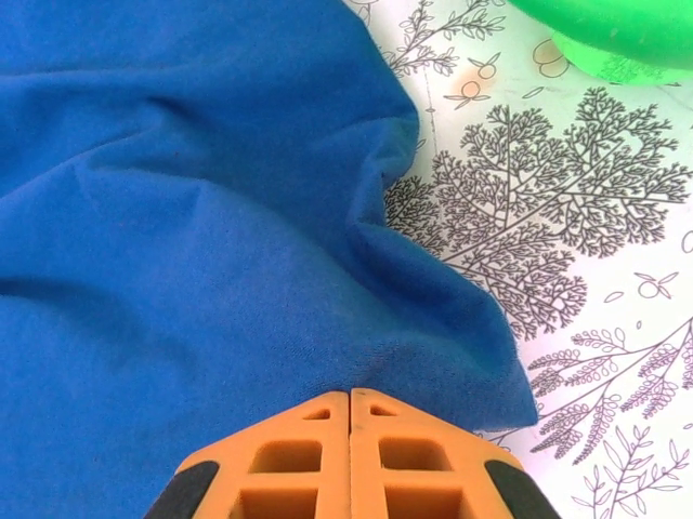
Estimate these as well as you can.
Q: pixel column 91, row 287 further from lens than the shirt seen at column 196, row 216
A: Yes.
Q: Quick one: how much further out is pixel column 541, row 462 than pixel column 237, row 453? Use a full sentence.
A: The camera's distance to pixel column 541, row 462 is greater than its distance to pixel column 237, row 453 by 8.5 cm.
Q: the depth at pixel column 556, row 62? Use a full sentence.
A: Pixel column 556, row 62 has a depth from the camera of 15.8 cm.
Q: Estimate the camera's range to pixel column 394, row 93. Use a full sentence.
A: The range from the camera to pixel column 394, row 93 is 16.9 cm.
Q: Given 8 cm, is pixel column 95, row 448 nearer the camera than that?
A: No.
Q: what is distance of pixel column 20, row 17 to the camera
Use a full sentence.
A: Relative to the camera, pixel column 20, row 17 sits at a depth of 22.2 cm.
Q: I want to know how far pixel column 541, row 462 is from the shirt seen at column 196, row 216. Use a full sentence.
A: The segment joining pixel column 541, row 462 and the shirt seen at column 196, row 216 has a length of 15.7 cm.
